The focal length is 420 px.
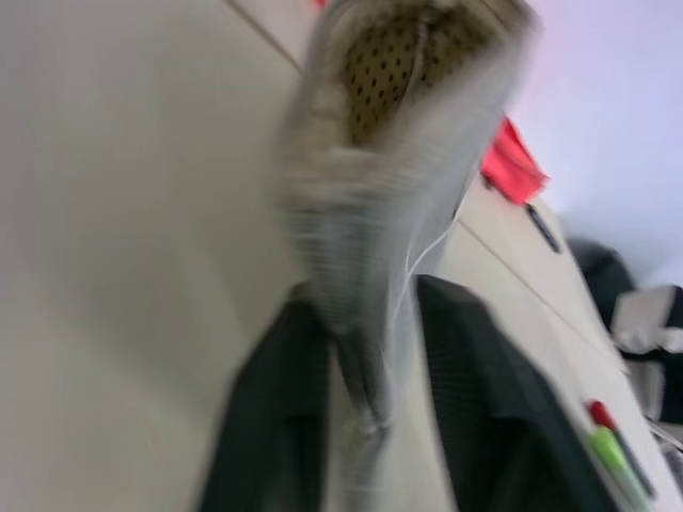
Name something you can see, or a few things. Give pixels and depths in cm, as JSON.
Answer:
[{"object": "light green marker", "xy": [619, 460], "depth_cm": 32.3}, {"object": "red-capped marker", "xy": [600, 414], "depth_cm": 35.2}]

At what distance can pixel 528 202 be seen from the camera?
22.17 inches

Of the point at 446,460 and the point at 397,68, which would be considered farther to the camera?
the point at 397,68

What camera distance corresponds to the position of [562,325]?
399 mm

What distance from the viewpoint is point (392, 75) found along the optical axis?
10.5 centimetres

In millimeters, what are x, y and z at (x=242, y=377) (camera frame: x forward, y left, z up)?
(67, 15, -19)

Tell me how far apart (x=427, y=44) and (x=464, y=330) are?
74 millimetres

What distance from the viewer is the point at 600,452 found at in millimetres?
320

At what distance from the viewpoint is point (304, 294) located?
0.243 ft

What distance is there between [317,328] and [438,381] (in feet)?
0.082

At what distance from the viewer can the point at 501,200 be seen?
47.6cm

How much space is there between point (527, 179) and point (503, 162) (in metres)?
0.054

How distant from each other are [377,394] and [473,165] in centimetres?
6.0

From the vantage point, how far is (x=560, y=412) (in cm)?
6.2

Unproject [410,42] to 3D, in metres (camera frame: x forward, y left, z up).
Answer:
(0.104, -0.018, 0.054)

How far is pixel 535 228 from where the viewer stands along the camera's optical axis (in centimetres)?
53.4
